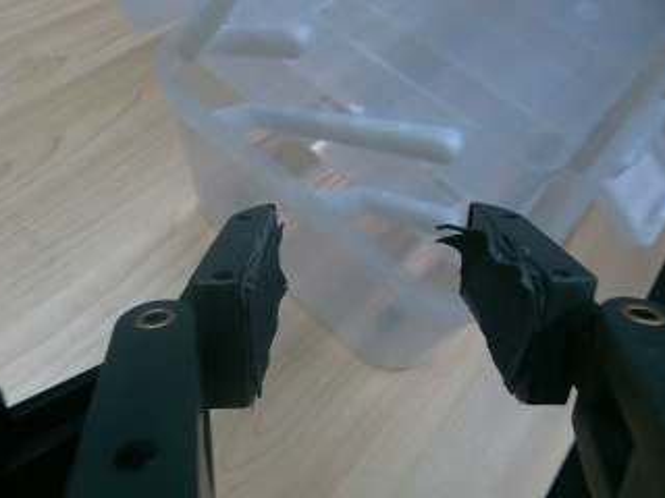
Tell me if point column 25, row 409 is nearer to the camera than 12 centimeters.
yes

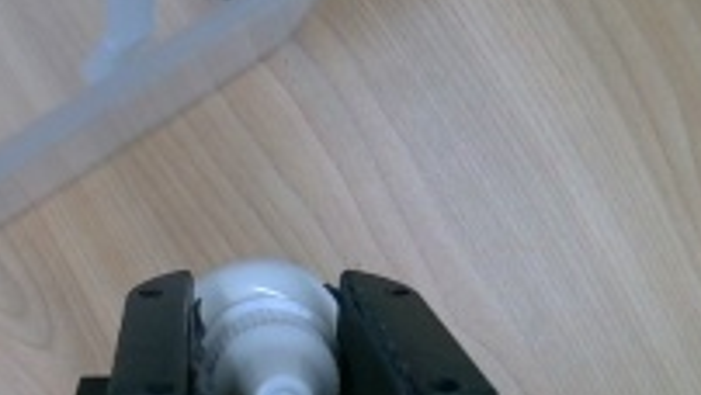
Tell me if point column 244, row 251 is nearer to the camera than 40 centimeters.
yes

